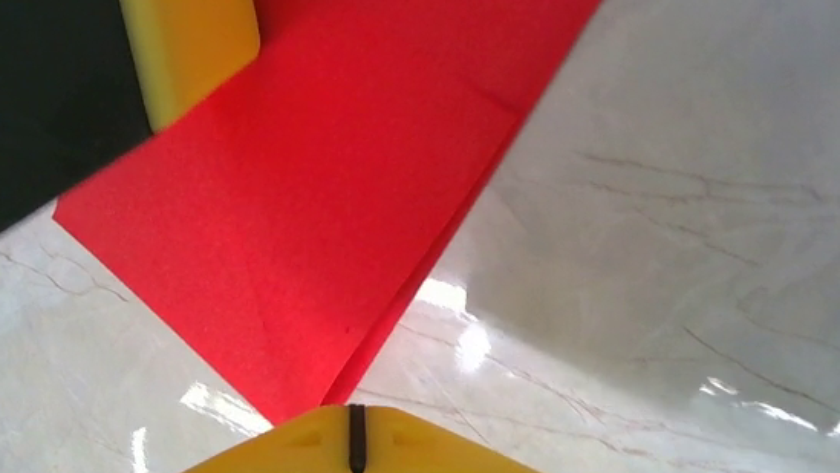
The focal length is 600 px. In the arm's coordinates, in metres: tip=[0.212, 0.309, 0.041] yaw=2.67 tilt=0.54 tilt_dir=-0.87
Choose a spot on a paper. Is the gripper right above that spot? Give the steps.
Paper: at (328, 196)
Spot straight below the gripper: (434, 353)
Error right in the picture: about -0.023 m
Error up in the picture: about 0.031 m
Picture right, in the arm's axes = (cos(yaw), sin(yaw)) = (cos(2.67), sin(2.67)) = (-0.891, 0.454)
Picture up, in the arm's axes = (-sin(yaw), cos(yaw)) = (-0.454, -0.891)
Move = error right * picture right + error up * picture up = -0.023 * (-0.891, 0.454) + 0.031 * (-0.454, -0.891) = (0.006, -0.038) m
Goal = tip + move = (0.212, 0.309) + (0.006, -0.038) = (0.218, 0.271) m
Distance to move = sqrt(0.006^2 + (-0.038)^2) = 0.038 m
Lined up (within 0.02 m)? 0.038 >= 0.02, so no
